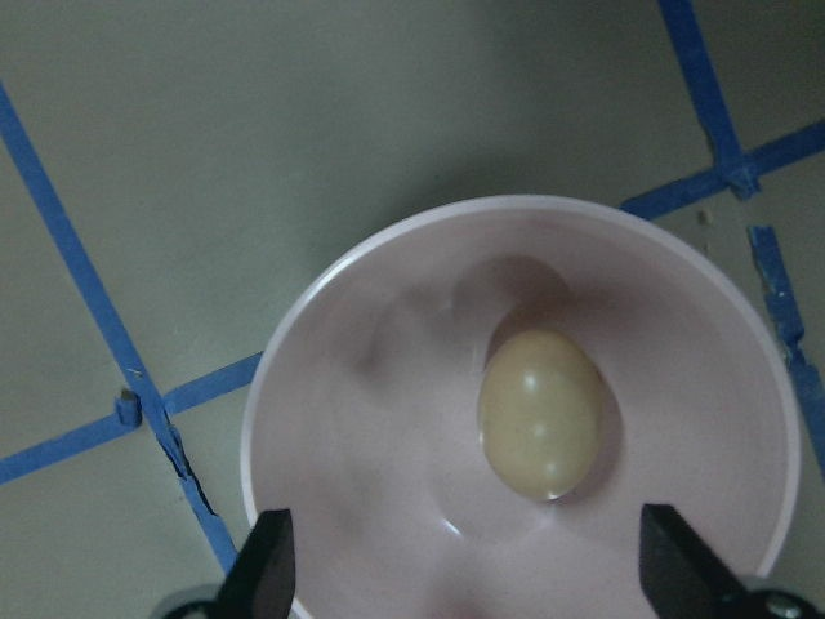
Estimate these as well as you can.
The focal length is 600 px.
In real life, the egg at (543, 387) is about 55mm long.
Width-wise, the egg at (543, 387) comes in at 39mm.
